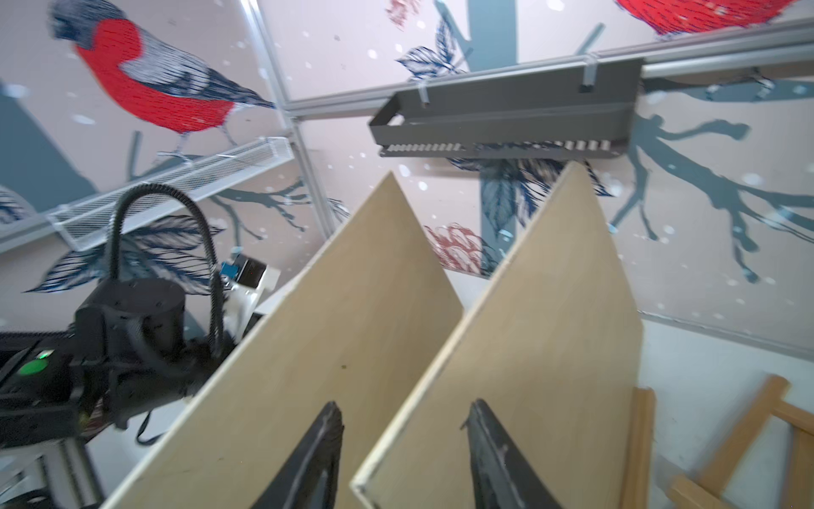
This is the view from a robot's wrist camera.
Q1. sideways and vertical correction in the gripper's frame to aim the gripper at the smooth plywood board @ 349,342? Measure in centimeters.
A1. left by 5.9 cm; down by 12.1 cm

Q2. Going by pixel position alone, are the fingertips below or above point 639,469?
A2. above

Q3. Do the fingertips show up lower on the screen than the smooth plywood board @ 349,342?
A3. yes

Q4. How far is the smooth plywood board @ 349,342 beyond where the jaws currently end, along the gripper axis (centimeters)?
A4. 16.1 cm

